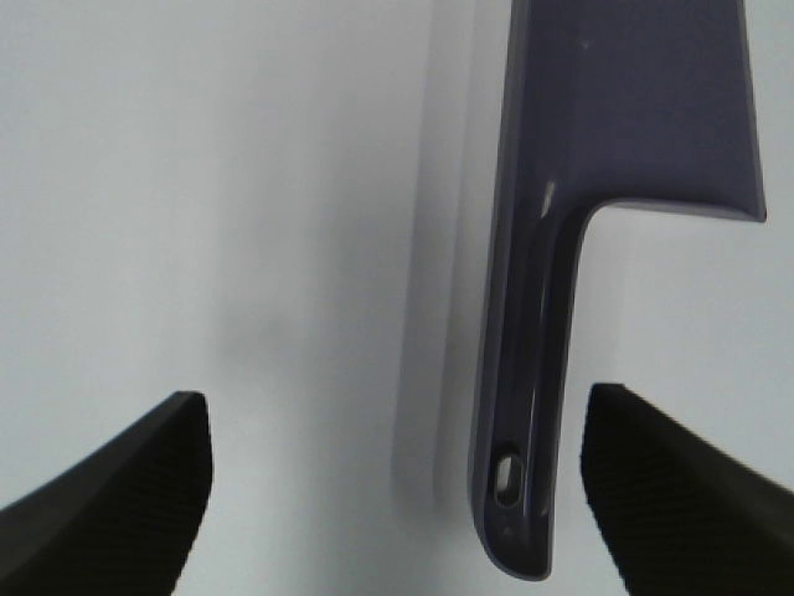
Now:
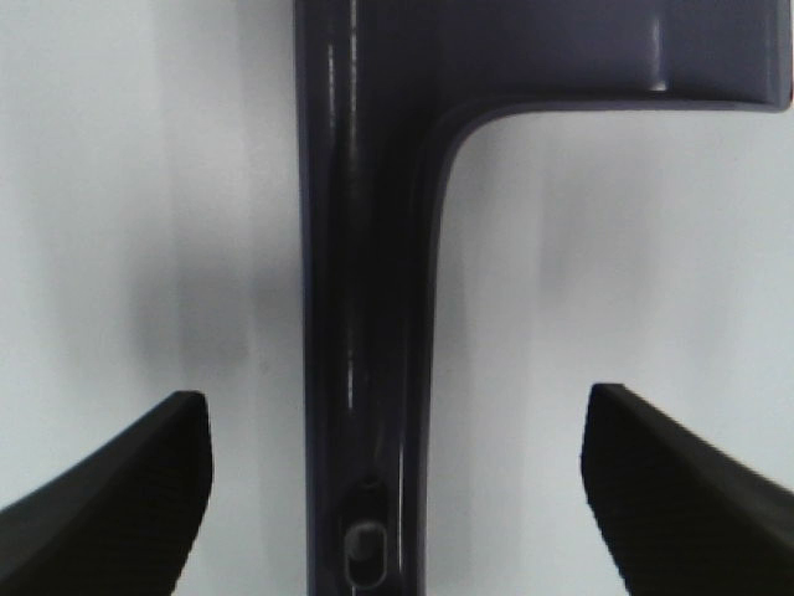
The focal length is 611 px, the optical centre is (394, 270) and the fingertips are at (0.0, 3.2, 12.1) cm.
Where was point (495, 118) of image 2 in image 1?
[603, 207]
